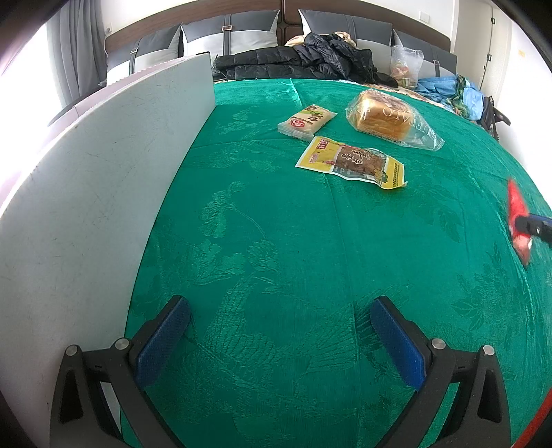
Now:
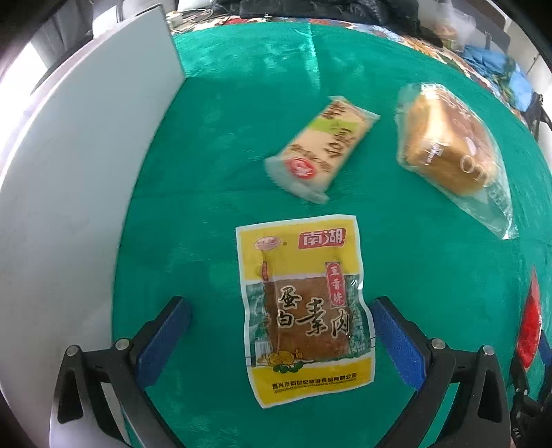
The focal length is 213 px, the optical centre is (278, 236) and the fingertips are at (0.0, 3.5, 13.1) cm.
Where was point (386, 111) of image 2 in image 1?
[342, 112]
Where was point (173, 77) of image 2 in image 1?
[211, 100]
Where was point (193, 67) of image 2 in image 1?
[220, 100]
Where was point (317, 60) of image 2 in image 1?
[299, 95]
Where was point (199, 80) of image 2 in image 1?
[226, 105]
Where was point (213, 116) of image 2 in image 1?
[241, 118]
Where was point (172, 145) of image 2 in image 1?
[217, 128]
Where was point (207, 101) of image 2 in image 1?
[235, 113]
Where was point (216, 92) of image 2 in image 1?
[240, 109]
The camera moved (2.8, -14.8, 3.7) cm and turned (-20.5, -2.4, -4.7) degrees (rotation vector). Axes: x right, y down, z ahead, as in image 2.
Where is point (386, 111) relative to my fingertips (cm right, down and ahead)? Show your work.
In image 1: (342, 112)
Lens distortion: too large to triangulate
Depth by eye ≈ 14.8 cm
Right of the camera ≈ 9.6 cm
Down from the camera ≈ -11.3 cm
Offset = (right, down, depth) - fingertips = (9.6, -11.3, 14.8) - (0.0, 3.5, 13.1) = (9.6, -14.8, 1.7) cm
Between the fingers? no
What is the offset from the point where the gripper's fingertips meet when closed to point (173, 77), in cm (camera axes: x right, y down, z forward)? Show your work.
In image 1: (211, 100)
Lens distortion: too large to triangulate
Depth by eye ≈ 14.3 cm
Right of the camera ≈ -10.2 cm
Down from the camera ≈ -15.4 cm
Offset = (right, down, depth) - fingertips = (-10.2, -15.4, 14.3) - (0.0, 3.5, 13.1) = (-10.2, -18.9, 1.2) cm
Between the fingers? no
